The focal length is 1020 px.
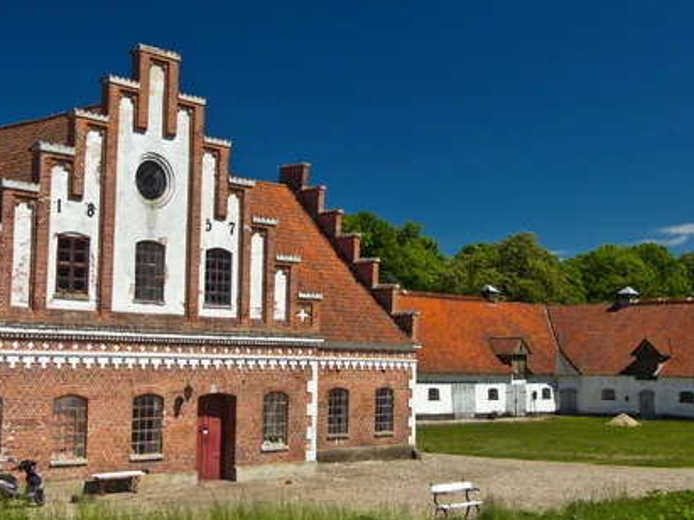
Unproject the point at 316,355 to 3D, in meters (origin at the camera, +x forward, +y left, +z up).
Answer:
(30.55, 0.91, -2.86)

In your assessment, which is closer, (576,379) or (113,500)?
(113,500)

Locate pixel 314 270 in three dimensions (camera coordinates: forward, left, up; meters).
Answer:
(35.29, 1.11, -0.38)

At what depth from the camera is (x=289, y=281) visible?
97.8 ft

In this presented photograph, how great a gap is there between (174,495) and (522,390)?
3786cm

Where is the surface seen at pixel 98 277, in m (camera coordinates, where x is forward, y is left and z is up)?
(25.25, 6.19, -0.44)

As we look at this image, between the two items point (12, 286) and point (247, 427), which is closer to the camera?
point (12, 286)

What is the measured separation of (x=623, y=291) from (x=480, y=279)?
14752mm

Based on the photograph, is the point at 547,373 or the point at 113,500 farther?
the point at 547,373

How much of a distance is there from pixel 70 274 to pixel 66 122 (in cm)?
508

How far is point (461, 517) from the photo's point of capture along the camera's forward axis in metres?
21.2

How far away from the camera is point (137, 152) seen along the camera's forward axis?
26083 millimetres

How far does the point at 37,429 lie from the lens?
2381cm

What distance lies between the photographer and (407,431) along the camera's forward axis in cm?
3498

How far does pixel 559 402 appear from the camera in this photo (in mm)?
63713

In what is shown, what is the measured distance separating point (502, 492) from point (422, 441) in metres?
15.6

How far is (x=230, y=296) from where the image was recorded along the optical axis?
28302 millimetres

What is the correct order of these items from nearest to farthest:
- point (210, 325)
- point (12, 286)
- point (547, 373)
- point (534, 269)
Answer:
1. point (12, 286)
2. point (210, 325)
3. point (547, 373)
4. point (534, 269)

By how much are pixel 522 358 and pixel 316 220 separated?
25.5 meters

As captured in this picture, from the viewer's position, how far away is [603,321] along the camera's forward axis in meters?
65.4

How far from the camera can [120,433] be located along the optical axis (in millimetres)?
25465

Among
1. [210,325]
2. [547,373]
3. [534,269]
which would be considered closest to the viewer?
[210,325]

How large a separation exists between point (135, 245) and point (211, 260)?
2.56 metres
